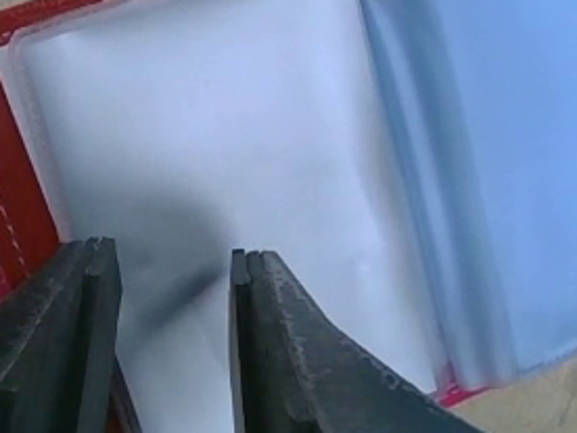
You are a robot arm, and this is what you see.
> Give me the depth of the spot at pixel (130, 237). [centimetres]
~15.3 centimetres.
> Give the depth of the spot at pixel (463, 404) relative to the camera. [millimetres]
~197 millimetres.
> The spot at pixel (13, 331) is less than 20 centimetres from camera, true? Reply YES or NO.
YES.
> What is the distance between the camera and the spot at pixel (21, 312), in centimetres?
~10.8 centimetres.
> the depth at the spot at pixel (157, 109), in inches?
~5.8 inches.
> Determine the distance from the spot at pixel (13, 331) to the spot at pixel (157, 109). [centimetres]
~5.6 centimetres.
